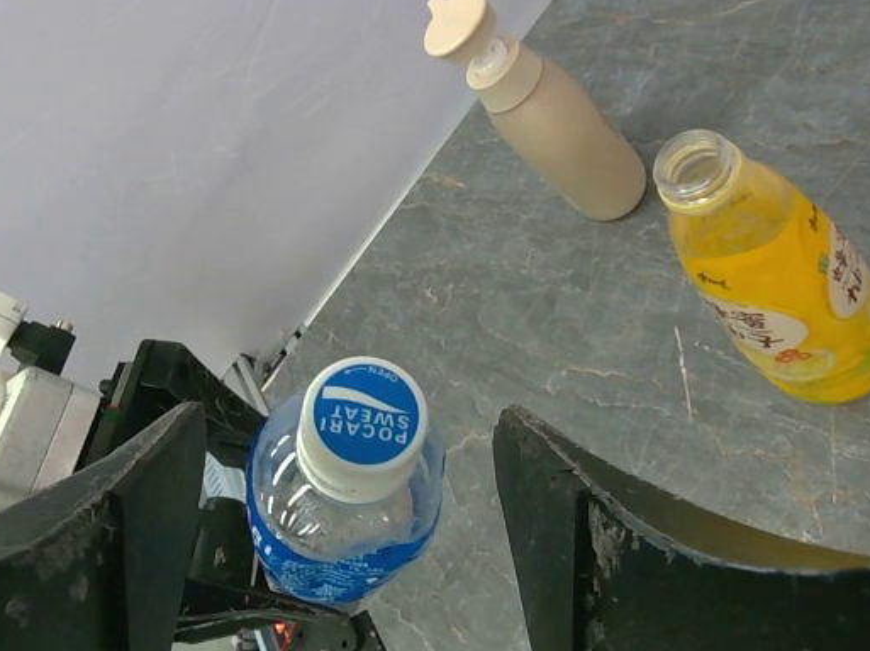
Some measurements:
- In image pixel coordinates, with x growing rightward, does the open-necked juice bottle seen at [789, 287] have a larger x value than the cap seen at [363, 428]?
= yes
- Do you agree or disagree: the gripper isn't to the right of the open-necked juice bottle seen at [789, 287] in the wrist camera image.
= agree
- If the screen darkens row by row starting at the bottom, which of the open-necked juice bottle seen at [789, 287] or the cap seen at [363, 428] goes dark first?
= the cap
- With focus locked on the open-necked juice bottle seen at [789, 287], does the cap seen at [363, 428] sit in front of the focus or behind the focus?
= in front of the focus
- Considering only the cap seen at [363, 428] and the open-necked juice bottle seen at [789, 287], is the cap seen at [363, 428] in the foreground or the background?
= the foreground
